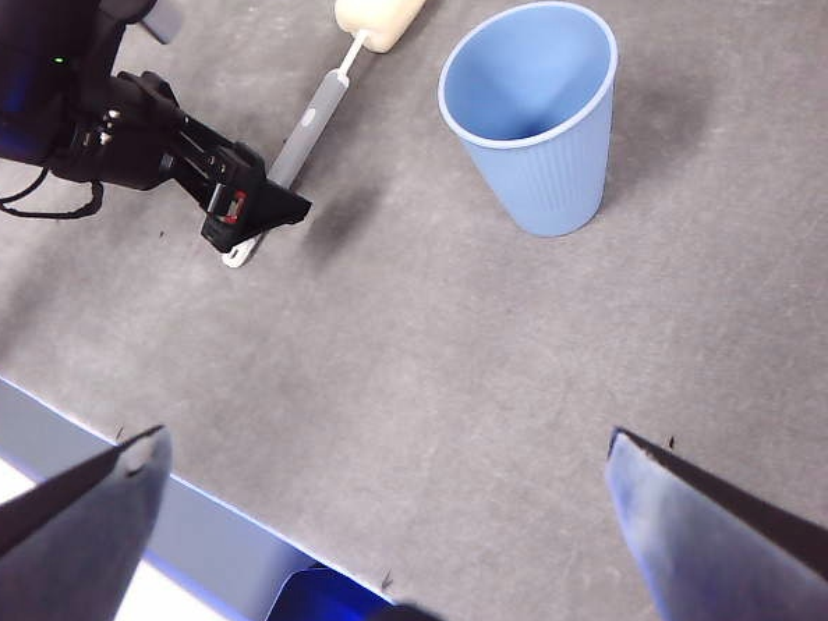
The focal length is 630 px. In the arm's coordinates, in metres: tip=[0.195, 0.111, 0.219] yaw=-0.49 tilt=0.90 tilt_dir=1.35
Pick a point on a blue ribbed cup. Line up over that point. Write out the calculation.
Blue ribbed cup: at (526, 89)
Going straight down, the gripper lands at: (525, 562)
Error right in the picture: about 0.032 m
Error up in the picture: about 0.235 m
Picture right, in the arm's axes = (cos(yaw), sin(yaw)) = (cos(-0.49), sin(-0.49)) = (0.882, -0.471)
Picture up, in the arm's axes = (-sin(yaw), cos(yaw)) = (0.471, 0.882)
Move = error right * picture right + error up * picture up = 0.032 * (0.882, -0.471) + 0.235 * (0.471, 0.882) = (0.139, 0.192) m
New position = tip + move = (0.195, 0.111) + (0.139, 0.192) = (0.334, 0.303) m
Length of the move = sqrt(0.139^2 + 0.192^2) = 0.237 m
Lined up to begin with (within 0.02 m)? 0.237 >= 0.02, so no
